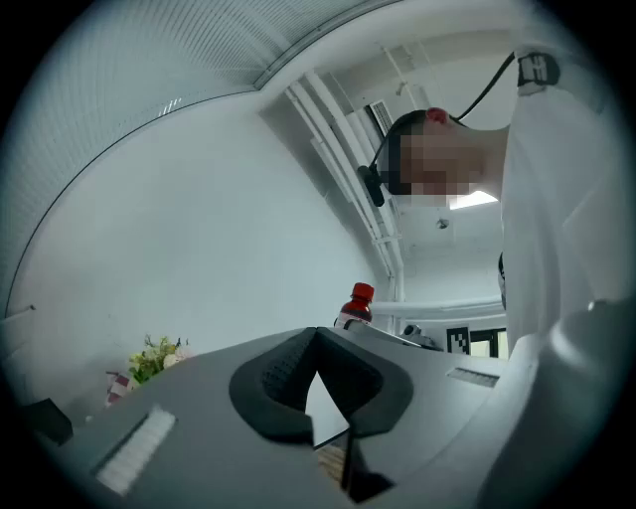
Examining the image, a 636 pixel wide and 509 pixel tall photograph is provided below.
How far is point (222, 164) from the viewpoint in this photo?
25.59 inches

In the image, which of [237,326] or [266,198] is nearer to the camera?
[237,326]

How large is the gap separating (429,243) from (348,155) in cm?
158.6

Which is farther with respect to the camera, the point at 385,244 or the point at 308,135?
the point at 385,244

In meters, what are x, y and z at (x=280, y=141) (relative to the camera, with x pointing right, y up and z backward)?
(-0.291, 0.881, -0.991)

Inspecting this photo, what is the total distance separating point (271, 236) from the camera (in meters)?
0.857

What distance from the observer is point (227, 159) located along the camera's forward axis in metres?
0.672

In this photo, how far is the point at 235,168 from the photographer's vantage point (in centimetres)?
71.0

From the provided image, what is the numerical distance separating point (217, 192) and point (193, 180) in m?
0.129

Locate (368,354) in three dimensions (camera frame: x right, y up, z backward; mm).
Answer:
(26, -52, -67)

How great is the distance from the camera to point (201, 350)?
18.82 inches

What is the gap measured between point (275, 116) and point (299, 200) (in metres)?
0.788

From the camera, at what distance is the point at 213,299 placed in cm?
56.8

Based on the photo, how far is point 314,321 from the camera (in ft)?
3.309

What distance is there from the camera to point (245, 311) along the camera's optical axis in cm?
67.1

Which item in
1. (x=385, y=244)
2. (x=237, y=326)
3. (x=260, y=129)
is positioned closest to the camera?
(x=237, y=326)

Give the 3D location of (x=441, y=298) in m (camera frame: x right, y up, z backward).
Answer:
(1.553, -0.559, -1.534)

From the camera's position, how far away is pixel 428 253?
6.259ft

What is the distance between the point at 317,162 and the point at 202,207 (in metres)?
1.132

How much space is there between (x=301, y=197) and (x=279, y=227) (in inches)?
13.54

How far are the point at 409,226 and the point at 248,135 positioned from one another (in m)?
1.900

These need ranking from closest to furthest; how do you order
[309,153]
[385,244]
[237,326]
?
[237,326]
[309,153]
[385,244]

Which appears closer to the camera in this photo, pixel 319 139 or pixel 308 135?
pixel 319 139
